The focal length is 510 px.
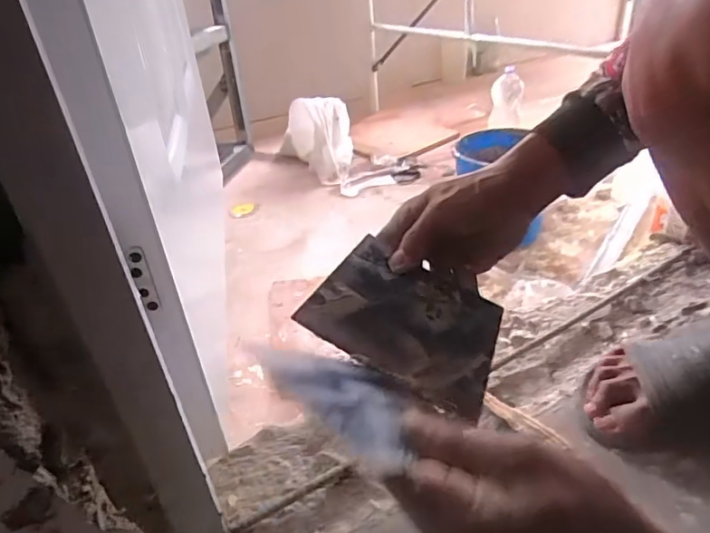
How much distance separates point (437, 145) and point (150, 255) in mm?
1726

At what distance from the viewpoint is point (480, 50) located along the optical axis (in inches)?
105.49

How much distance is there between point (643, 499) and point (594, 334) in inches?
9.23

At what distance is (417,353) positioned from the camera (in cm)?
37.6

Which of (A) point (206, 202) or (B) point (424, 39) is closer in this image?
(A) point (206, 202)

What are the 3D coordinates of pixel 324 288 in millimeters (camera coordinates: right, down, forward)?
(-24, 16, 386)

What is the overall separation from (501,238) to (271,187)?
1454mm

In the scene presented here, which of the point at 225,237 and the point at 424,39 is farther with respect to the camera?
the point at 424,39

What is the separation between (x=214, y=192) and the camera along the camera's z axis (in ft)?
5.595

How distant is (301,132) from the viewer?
1.841 metres

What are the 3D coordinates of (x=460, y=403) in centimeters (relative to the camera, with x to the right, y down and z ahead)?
(7.3, 9.5, 36.1)

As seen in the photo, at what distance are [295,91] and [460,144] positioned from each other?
4.885 ft

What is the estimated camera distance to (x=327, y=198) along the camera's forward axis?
5.584ft

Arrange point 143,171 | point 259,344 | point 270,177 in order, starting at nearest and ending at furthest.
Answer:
point 259,344
point 143,171
point 270,177

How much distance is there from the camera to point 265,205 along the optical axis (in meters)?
1.673

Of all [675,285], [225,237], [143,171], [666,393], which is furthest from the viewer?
[143,171]

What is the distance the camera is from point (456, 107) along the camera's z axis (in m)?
2.263

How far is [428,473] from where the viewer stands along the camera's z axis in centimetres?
24.8

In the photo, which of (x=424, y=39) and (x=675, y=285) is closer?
(x=675, y=285)

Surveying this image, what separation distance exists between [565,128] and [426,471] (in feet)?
0.975

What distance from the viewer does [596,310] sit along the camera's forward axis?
716mm

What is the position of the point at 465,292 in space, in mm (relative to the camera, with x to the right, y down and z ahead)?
(88, 20, 414)

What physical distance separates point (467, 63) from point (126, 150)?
2.662 meters
